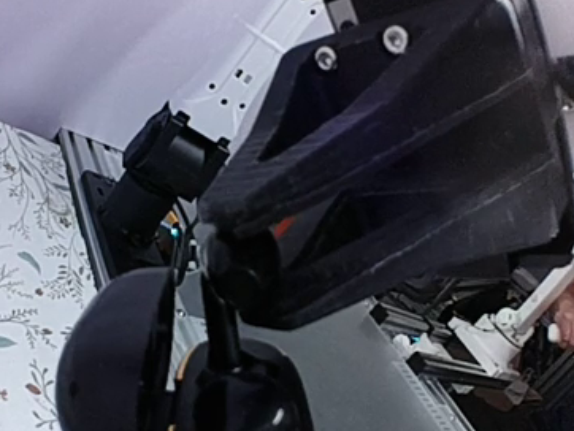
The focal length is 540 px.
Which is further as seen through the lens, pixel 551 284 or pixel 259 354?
pixel 551 284

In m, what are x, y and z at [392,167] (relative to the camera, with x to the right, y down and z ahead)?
(0.021, -0.009, 0.105)

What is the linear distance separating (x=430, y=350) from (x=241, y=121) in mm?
540

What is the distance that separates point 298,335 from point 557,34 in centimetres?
54.1

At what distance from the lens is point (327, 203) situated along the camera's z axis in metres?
0.101

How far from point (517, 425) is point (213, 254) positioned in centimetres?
103.9

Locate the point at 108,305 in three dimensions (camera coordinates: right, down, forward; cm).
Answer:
(-2.9, 1.5, 8.5)

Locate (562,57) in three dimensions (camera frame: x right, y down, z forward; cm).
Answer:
(7.4, -4.2, 12.8)

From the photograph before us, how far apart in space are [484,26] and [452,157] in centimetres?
2.9

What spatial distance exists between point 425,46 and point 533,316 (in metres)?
0.976

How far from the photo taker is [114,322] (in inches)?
3.19

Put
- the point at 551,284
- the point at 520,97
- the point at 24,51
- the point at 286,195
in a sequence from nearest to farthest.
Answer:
the point at 286,195, the point at 520,97, the point at 24,51, the point at 551,284

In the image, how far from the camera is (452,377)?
85.7 cm

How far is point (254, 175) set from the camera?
0.307ft

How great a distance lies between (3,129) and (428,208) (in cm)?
60.3

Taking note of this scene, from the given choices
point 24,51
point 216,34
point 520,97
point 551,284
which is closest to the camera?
point 520,97

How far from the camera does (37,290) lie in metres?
0.394

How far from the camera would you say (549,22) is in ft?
0.419

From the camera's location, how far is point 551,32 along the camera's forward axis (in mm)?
129

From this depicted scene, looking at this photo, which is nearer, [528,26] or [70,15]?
[528,26]

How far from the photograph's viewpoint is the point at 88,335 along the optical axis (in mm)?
79

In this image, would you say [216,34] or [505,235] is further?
[216,34]

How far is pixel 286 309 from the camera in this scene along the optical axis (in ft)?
0.300
